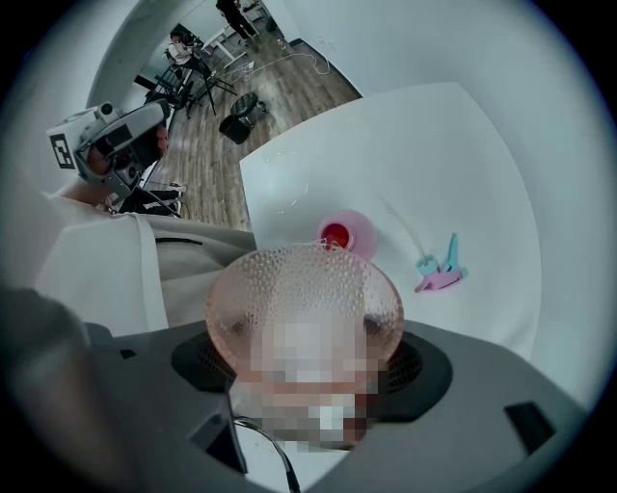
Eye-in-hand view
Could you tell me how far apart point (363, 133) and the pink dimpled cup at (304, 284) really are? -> 30 cm.
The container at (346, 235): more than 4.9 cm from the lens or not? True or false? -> True.
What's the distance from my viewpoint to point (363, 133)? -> 23 cm.
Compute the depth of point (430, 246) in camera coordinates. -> 19 cm.
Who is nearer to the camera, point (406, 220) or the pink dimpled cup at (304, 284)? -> The pink dimpled cup at (304, 284).
